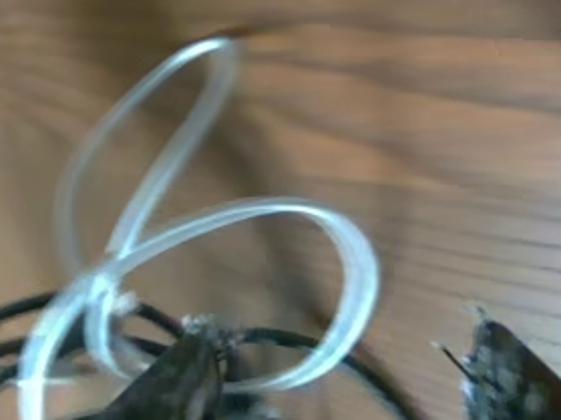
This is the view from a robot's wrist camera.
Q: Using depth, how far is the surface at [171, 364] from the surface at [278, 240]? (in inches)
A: Looks like 5.0 in.
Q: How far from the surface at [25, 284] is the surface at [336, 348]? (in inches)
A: roughly 14.3 in
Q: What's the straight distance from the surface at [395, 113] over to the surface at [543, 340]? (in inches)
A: Straight line: 2.4 in.
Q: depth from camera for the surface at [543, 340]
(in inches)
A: About 5.5 in.
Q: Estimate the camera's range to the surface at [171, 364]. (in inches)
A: It's roughly 3.3 in from the lens.
